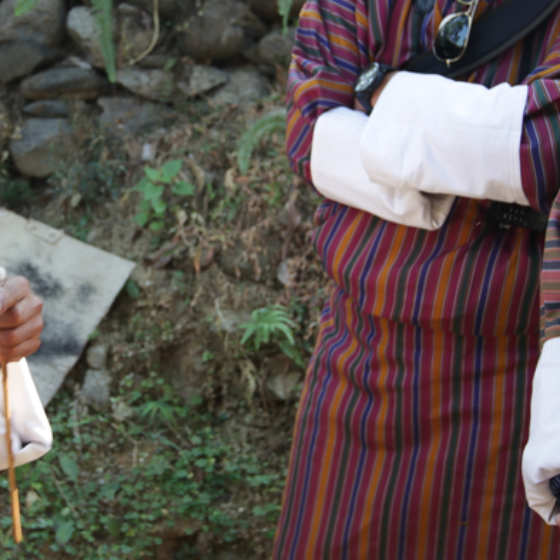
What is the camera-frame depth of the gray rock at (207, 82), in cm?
427.0
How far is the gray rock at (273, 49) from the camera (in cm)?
422.7
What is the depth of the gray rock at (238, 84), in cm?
425.8
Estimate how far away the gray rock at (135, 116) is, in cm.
425.8
